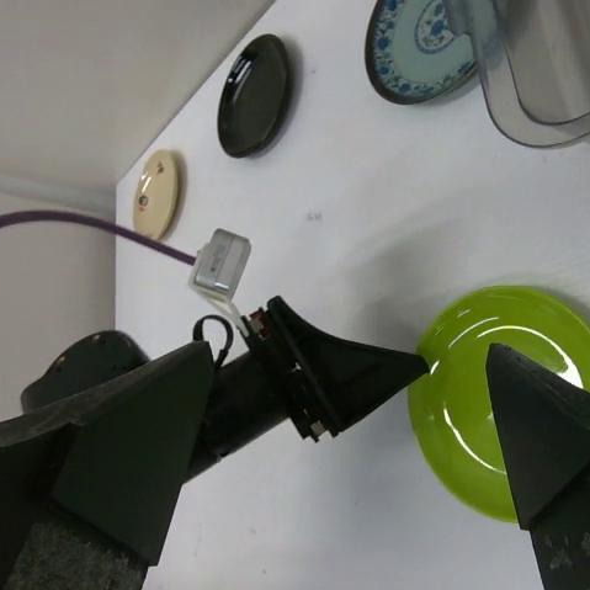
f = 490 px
Q1. If this photo were rotated 180 degrees, which side would the lime green plate at pixel (451, 418) be on, right or left?
A1. Left

Q2. If the photo were rotated 360 degrees, which side would the lime green plate at pixel (451, 418) end up on, right or left?
A2. Right

Q3. After mirroring the image left-to-right, is the blue-patterned plate at pixel (416, 60) on the left or right side?
A3. Left

